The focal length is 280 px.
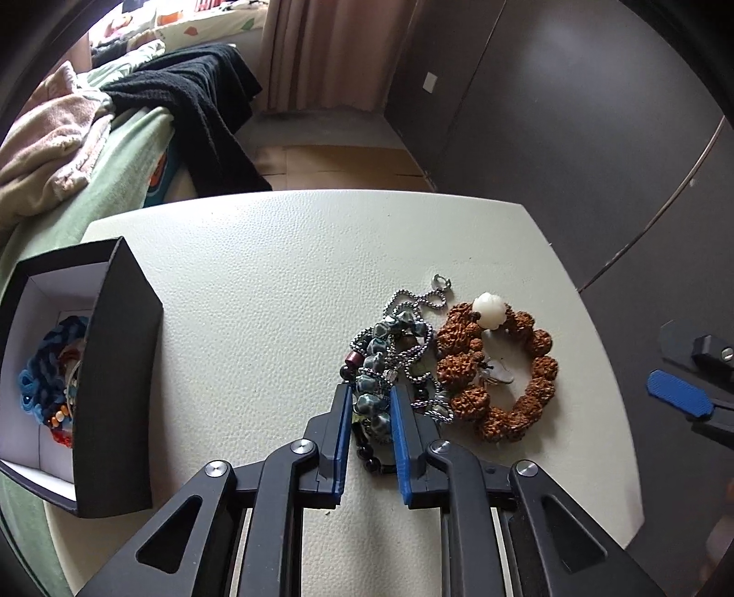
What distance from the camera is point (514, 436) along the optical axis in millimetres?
125

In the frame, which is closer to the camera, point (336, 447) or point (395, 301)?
point (336, 447)

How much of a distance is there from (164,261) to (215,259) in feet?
0.125

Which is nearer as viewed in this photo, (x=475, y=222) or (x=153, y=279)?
(x=153, y=279)

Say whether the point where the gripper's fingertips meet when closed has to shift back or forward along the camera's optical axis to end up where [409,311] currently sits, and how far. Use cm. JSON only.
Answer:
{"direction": "forward", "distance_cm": 3.3}

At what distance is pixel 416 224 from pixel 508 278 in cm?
8.2

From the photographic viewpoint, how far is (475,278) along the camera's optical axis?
189 millimetres

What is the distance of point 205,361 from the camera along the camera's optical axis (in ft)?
0.407

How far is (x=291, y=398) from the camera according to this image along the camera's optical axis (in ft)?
0.416

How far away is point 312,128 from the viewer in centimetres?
108.3

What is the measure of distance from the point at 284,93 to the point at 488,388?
57.44 inches

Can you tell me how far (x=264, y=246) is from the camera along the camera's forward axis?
165mm

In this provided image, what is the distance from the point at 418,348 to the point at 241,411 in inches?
3.65

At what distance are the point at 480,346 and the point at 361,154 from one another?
114.0 centimetres

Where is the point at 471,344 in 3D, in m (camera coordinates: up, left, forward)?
(-0.013, -0.050, 0.133)

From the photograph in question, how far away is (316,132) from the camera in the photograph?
1070 mm

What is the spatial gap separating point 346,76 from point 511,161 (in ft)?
3.237

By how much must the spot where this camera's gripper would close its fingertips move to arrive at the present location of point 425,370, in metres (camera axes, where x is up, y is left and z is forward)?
(0.009, -0.029, 0.011)

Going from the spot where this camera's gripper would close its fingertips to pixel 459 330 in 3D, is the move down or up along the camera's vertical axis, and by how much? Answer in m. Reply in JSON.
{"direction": "up", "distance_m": 0.029}

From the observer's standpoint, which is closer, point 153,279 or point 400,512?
point 400,512

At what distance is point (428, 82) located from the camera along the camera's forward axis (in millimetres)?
848

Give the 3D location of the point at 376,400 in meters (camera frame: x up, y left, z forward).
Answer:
(-0.034, -0.003, 0.116)

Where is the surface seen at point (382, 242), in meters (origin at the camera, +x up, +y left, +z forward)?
(0.052, -0.009, 0.187)

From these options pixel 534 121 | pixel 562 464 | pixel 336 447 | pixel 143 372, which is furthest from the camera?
pixel 534 121

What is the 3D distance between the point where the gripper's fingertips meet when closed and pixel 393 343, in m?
0.027

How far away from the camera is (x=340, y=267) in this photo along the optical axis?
169 mm

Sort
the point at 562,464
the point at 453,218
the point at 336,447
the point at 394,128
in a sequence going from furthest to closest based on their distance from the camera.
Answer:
the point at 394,128 → the point at 453,218 → the point at 562,464 → the point at 336,447
